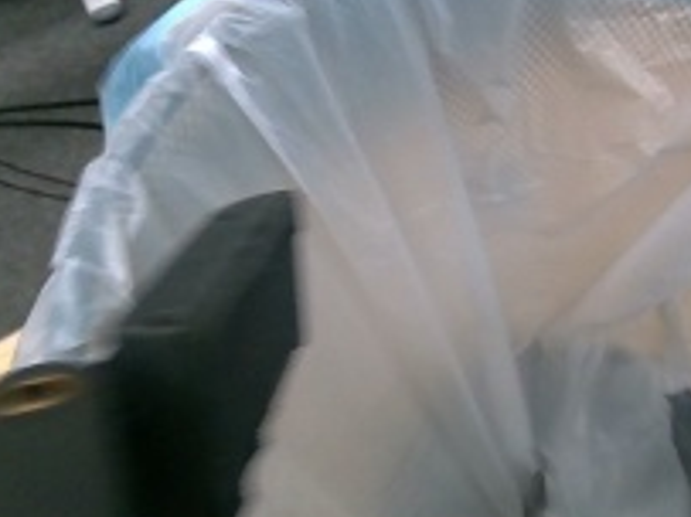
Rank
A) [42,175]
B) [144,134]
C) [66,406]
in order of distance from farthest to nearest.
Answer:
[42,175], [144,134], [66,406]

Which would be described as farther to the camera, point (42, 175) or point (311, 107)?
point (42, 175)

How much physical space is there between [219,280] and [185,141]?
0.342 ft

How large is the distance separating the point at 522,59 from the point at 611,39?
0.092 feet

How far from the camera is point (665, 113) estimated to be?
22.2 cm

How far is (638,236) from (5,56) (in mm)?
1632

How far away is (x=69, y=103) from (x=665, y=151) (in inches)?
57.08

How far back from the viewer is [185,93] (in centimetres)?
17.7

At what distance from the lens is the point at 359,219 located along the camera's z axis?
0.739ft

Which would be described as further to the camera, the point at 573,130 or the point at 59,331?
the point at 573,130

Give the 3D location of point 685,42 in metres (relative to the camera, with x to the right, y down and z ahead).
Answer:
(0.102, -0.065, 0.206)

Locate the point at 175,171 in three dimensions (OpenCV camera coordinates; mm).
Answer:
(-38, -20, 175)

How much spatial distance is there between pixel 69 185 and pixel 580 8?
51.39 inches

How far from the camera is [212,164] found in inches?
7.22

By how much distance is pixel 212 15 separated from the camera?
0.184 meters

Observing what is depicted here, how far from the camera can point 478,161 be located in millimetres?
245

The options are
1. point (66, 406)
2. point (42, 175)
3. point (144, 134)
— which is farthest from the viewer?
point (42, 175)

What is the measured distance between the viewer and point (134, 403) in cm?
7.3

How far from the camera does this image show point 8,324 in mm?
1256

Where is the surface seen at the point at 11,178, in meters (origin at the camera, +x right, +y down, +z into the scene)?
(-0.591, -0.148, 1.428)

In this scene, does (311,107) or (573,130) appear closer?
(311,107)

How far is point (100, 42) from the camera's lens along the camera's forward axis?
1.593 m

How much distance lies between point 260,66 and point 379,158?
50 millimetres
